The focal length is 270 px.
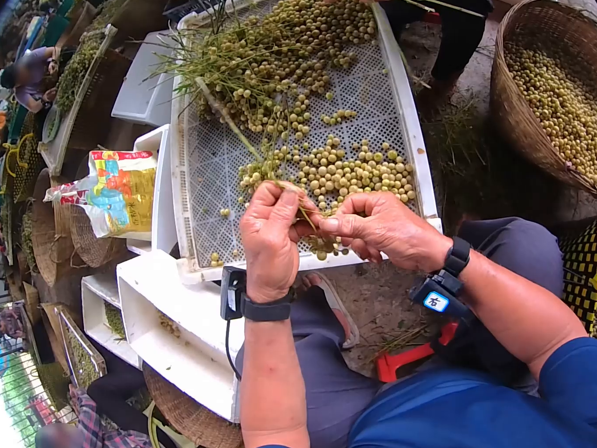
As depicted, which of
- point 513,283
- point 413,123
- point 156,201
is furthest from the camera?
point 156,201

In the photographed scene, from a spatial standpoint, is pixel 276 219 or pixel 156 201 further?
pixel 156 201

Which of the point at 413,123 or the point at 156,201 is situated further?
the point at 156,201

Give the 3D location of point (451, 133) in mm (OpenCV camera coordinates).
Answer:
(407, -257, 622)

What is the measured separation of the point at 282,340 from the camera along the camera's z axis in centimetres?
32.4

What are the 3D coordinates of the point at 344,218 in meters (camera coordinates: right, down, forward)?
(0.052, -0.006, 0.303)

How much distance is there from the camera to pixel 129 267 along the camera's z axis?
61.3 centimetres

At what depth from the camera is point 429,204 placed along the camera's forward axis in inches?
17.70

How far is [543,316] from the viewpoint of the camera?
0.202m

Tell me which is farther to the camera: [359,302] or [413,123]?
[359,302]

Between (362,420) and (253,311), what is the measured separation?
0.263 m

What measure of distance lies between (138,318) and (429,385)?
2.747ft

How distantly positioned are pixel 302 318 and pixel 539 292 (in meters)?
0.500

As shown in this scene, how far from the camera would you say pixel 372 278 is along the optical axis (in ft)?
2.690

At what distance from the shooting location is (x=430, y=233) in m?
0.273

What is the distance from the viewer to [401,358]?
0.722 metres

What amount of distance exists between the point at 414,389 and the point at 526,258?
0.836 feet

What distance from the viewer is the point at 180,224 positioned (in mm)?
623

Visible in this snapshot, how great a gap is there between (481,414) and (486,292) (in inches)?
5.56

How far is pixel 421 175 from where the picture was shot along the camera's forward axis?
453mm

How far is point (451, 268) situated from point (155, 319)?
34.24 inches

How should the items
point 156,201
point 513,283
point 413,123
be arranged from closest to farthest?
point 513,283, point 413,123, point 156,201

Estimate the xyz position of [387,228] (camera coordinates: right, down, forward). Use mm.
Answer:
(96, 5, 281)
